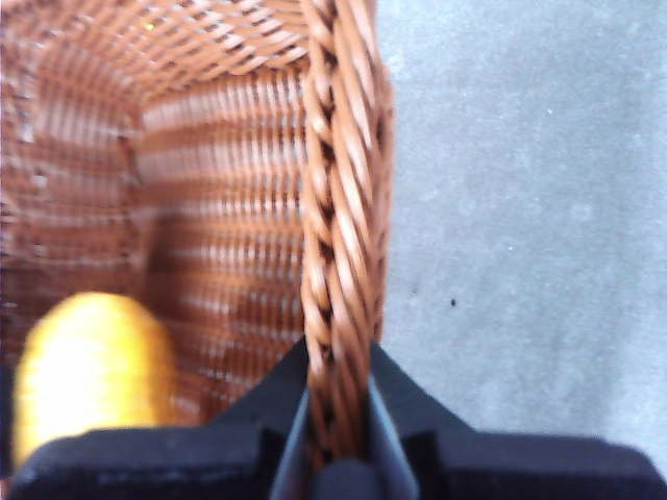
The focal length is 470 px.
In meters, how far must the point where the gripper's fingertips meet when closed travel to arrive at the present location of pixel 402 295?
0.157

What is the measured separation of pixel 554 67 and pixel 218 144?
0.675 feet

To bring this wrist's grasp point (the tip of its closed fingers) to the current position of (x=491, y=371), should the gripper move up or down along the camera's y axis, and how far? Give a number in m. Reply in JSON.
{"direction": "down", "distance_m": 0.041}

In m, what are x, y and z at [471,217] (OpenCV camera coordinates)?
(0.078, -0.019, 0.281)

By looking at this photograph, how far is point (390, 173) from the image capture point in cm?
11.6

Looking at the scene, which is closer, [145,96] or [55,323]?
[55,323]

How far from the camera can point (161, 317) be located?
0.234 meters

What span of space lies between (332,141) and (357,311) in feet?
0.120

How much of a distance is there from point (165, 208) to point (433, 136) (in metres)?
0.171

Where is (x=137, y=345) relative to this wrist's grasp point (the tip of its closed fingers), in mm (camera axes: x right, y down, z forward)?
(-79, 11, 48)

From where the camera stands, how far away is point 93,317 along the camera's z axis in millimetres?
179

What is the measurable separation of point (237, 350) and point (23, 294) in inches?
4.20

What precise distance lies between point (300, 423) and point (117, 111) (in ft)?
0.725

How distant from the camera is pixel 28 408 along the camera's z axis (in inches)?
6.55

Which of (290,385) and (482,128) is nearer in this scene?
(290,385)

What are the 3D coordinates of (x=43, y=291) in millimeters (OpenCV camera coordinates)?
(-142, 20, 225)

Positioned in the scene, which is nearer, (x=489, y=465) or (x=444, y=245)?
(x=489, y=465)

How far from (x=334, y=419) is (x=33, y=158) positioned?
0.206m

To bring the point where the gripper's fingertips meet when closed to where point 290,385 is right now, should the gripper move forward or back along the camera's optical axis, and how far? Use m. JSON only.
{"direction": "back", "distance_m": 0.040}

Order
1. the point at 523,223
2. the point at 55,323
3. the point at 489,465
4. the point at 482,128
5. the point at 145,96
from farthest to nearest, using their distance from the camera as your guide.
the point at 482,128, the point at 523,223, the point at 145,96, the point at 55,323, the point at 489,465

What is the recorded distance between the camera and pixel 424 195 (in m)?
0.297

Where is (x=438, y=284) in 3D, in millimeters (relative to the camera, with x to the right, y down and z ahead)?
(57, 22, 279)

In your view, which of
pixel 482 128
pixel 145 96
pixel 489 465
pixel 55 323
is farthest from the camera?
pixel 482 128

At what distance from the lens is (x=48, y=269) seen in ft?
0.745

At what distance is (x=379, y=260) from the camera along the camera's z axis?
120 mm

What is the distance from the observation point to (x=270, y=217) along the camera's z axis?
0.653ft

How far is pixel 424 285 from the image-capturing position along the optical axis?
282 millimetres
